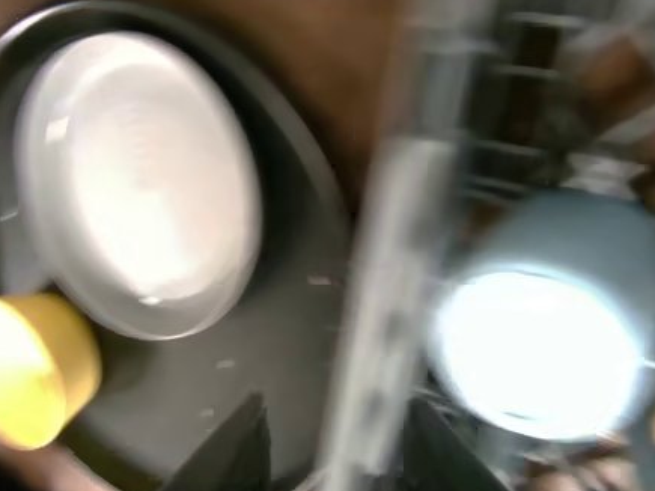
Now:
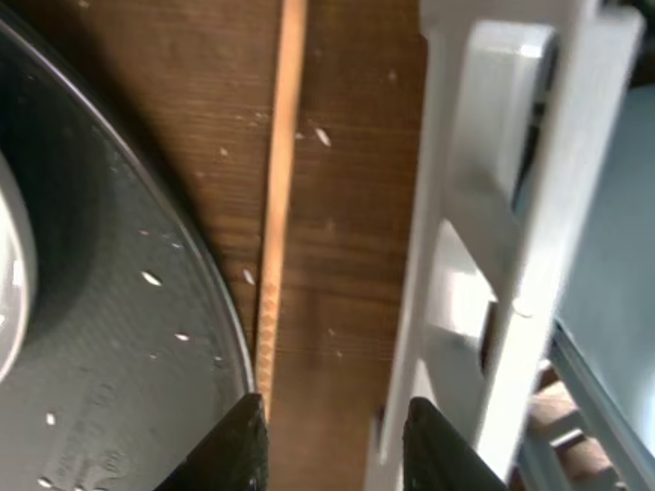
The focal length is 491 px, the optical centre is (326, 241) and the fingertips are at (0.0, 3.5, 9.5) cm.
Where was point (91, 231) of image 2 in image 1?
[295, 242]
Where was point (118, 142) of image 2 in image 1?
[326, 174]
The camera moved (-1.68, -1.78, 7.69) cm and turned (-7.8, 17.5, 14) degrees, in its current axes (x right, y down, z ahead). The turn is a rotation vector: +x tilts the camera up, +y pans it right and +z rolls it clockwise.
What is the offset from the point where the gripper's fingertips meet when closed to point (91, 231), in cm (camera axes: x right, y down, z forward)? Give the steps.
In image 1: (295, 242)
Lens distortion: small
Without the rotation = (295, 242) rotated by (7.8, -17.5, -14) degrees = (130, 200)
Parallax in x = 130 - 91 = 39 px
Pixels from centre = 130 - 326 = -196 px
Depth = (focal length · move right - pixels from centre · move ahead) / parallax = (491 · (-1.68) - (-196) · 7.69) / 39 = (-824.88 - (-1507.24)) / 39 = 682.36 / 39 = 17.5 cm
Right of the camera = (x - centre x) · depth / focal length = (91 - 326) · 17.5 / 491 = -8.4 cm
Down from the camera = (y - centre y) · depth / focal length = (231 - 241) · 17.5 / 491 = -0.4 cm
Offset = (right, down, depth) - fingertips = (-8.4, -0.4, 17.5) - (0.0, 3.5, 9.5) = (-8.4, -3.9, 8.0) cm
If I closed now, would that point be between the fingertips? no
